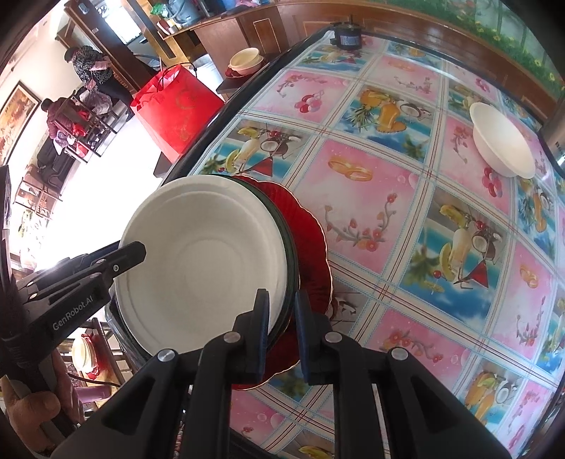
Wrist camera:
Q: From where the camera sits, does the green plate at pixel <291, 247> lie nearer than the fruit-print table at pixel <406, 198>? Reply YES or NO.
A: YES.
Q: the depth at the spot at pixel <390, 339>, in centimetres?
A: Around 17.0 centimetres.
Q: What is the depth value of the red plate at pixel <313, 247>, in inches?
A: Around 6.7 inches.
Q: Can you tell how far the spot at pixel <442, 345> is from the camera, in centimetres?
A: Around 15.2 centimetres.
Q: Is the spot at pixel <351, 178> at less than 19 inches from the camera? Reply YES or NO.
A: YES.
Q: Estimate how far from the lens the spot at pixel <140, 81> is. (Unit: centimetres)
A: Around 215.7 centimetres.
